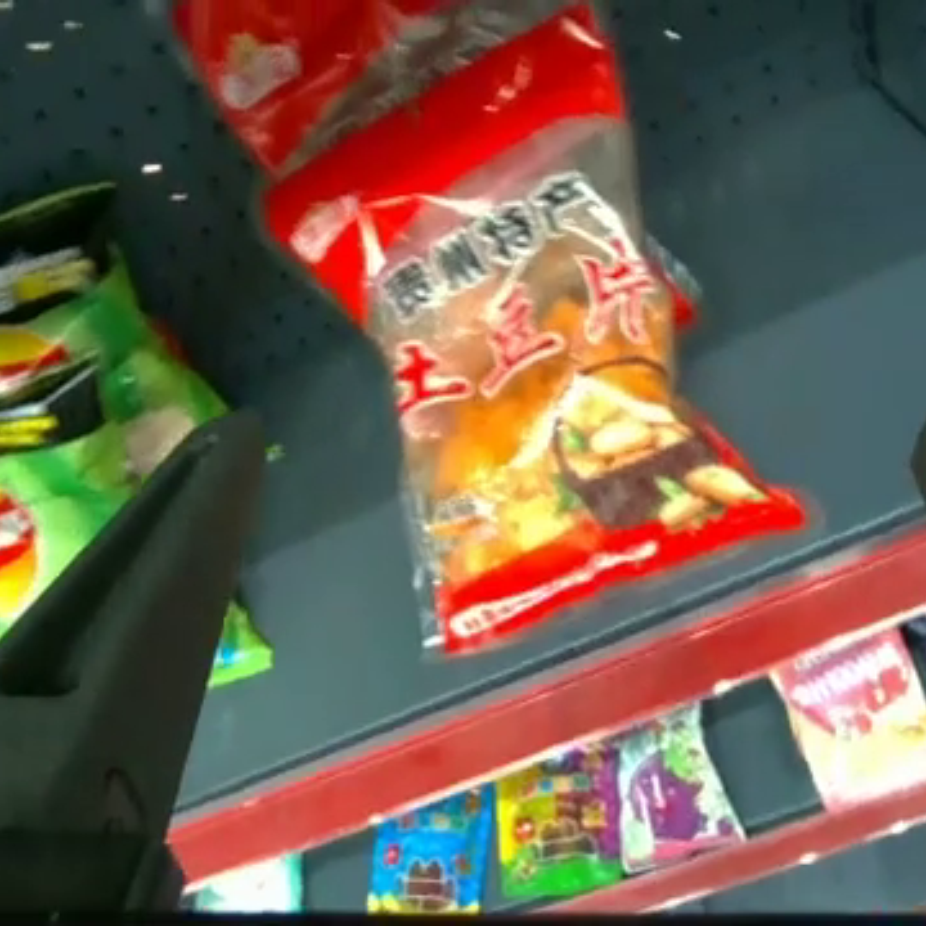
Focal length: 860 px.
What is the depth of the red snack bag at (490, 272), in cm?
40.9
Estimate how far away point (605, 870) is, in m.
0.728
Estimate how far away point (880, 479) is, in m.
0.378
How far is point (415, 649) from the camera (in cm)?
43.1
